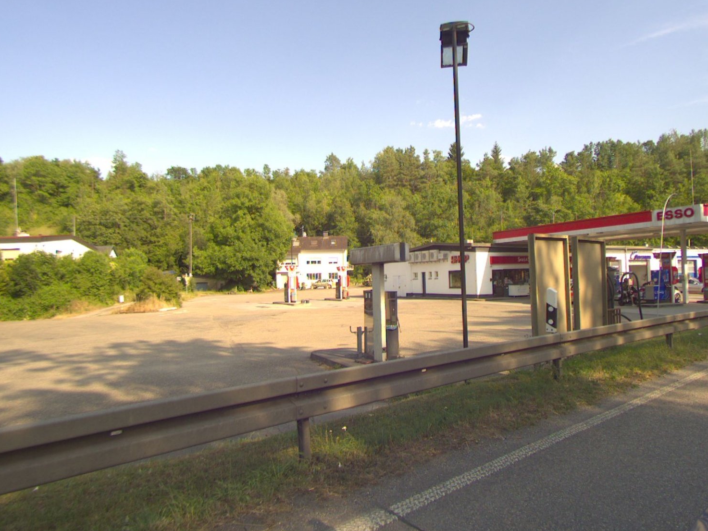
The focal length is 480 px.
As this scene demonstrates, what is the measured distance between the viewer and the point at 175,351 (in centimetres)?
1298

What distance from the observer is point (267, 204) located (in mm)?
68656

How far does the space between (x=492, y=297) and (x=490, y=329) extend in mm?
21813

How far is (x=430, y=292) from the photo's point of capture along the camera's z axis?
43354 mm

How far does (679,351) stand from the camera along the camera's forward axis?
8.25 meters

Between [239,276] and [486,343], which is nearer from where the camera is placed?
[486,343]

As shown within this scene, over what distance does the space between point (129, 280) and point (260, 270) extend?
18.3 metres

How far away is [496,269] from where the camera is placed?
127 ft

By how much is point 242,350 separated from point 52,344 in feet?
21.9

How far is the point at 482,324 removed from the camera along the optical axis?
18.8 m

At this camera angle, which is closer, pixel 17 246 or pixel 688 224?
pixel 688 224

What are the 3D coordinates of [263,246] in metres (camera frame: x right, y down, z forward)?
(-12.98, -2.71, 68.42)

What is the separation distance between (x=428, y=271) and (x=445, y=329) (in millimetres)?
26889

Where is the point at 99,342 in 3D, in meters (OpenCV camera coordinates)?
(-8.18, 2.38, 15.19)

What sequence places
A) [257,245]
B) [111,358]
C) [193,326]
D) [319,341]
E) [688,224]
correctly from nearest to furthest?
[111,358] → [319,341] → [193,326] → [688,224] → [257,245]

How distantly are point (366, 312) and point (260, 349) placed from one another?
4159mm

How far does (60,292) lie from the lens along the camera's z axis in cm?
3956

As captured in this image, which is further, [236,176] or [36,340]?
[236,176]

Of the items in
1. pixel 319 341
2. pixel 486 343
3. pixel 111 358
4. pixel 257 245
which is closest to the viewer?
pixel 111 358

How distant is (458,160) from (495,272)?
125ft

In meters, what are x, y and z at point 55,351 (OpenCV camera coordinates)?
(-8.42, 2.35, 13.34)

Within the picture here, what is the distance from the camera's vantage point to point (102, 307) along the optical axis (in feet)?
138

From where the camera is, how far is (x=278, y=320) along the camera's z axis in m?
22.2
